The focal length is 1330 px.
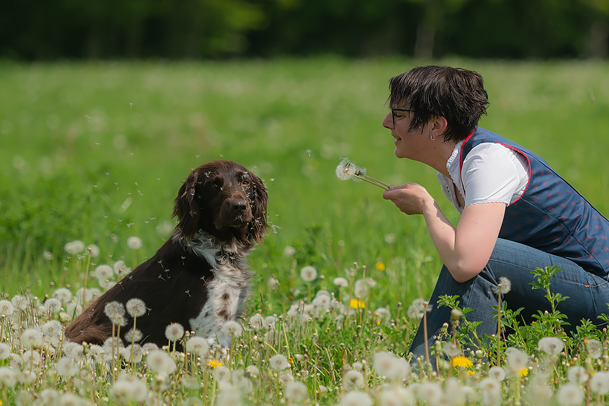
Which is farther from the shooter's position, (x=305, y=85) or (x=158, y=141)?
(x=305, y=85)

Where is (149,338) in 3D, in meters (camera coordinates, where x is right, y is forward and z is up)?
(-0.78, 6.69, -0.68)

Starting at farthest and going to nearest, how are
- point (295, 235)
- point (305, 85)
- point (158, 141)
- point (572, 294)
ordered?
point (305, 85) > point (158, 141) > point (295, 235) > point (572, 294)

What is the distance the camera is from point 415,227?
11.2 meters

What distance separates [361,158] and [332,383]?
46.0ft

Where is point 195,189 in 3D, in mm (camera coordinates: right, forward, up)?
(-567, 6976, 72)

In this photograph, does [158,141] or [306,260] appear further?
[158,141]

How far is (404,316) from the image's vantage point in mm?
7733

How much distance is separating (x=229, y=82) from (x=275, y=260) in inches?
1189

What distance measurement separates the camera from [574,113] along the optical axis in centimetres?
2806

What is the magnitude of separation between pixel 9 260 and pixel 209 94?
24.9 meters

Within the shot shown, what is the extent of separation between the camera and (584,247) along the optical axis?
6.21 meters

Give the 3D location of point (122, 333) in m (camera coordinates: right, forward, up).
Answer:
(-0.93, 6.81, -0.66)

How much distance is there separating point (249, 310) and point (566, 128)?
18.7 meters

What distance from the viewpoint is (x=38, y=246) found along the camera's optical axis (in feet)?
34.5

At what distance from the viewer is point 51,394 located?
4.08m

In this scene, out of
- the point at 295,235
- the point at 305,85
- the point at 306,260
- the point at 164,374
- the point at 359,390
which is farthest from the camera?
the point at 305,85

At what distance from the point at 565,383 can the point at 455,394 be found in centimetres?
161

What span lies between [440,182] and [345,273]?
2240 millimetres

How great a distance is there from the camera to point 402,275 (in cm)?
875

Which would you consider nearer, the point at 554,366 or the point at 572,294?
the point at 554,366

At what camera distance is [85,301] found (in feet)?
25.0

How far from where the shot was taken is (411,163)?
20.1m
